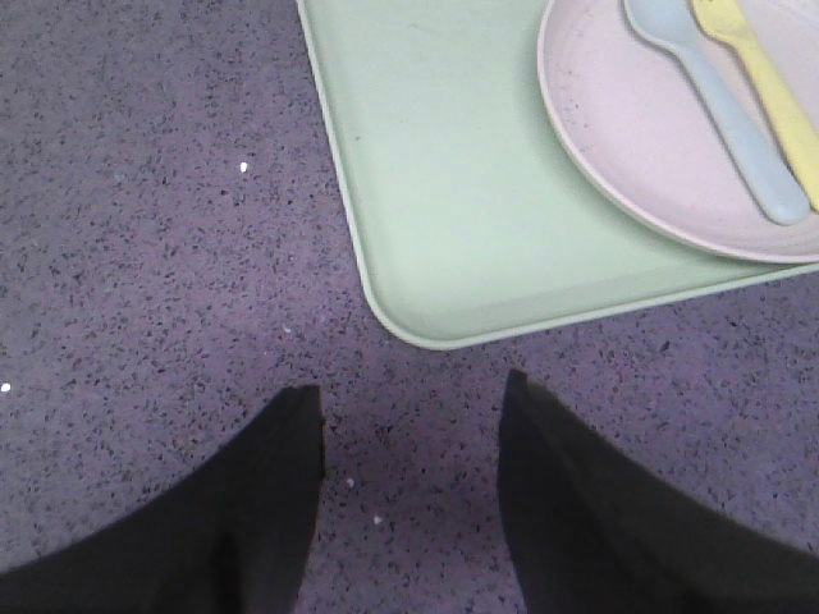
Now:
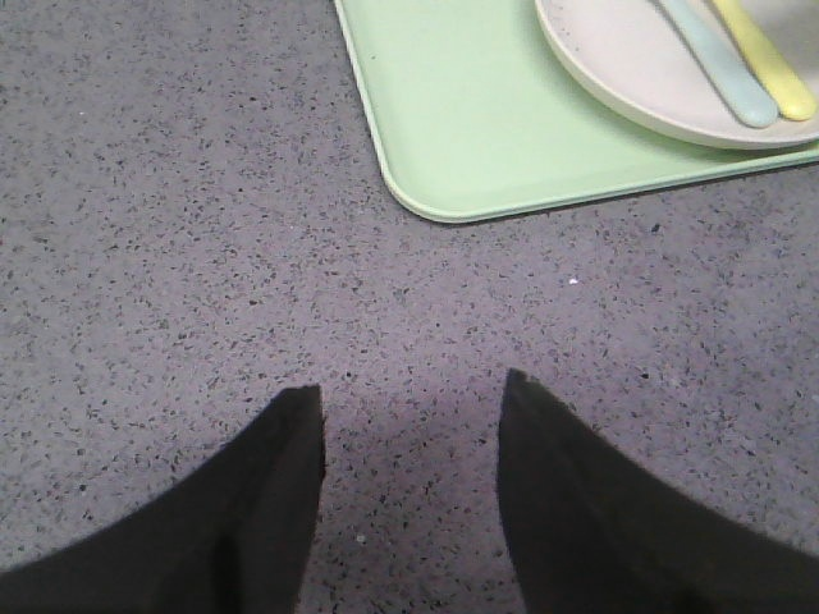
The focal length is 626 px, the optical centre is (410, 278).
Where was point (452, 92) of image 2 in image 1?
[444, 179]
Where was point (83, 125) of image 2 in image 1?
[37, 231]
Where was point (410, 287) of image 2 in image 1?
[393, 425]
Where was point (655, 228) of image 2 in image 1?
[665, 346]
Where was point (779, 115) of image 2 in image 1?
[811, 210]
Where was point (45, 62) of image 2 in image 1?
out of view
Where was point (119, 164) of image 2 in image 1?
[76, 278]
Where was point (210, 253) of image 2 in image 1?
[175, 389]
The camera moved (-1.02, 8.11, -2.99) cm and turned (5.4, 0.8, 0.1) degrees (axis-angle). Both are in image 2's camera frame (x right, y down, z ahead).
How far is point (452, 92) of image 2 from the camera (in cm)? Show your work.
Same point in image 1: (444, 179)
Lens distortion: small
Corrected for the turn = (444, 179) rotated by (-5.4, -0.8, -0.1) degrees = (435, 239)
Parallax in y = 239 − 92 = 147 px
Pixels from centre = 239 − 278 = -39 px
Depth = (focal length × move down − pixels from centre × move ahead) ÷ parallax = (626 × 8.11 − (-39) × (-2.99)) ÷ 147 = (5076.86 − 116.61) ÷ 147 = 4960.25 ÷ 147 = 33.7 cm
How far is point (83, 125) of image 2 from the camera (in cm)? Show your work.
Same point in image 1: (37, 231)
Lens distortion: small
Corrected for the turn = (37, 231) rotated by (-5.4, -0.8, -0.1) degrees = (26, 291)
Parallax in y = 291 − 125 = 166 px
Pixels from centre = 291 − 278 = 13 px
Depth = (focal length × move down − pixels from centre × move ahead) ÷ parallax = (626 × 8.11 − 13 × (-2.99)) ÷ 166 = (5076.86 − (-38.87)) ÷ 166 = 5115.73 ÷ 166 = 30.8 cm
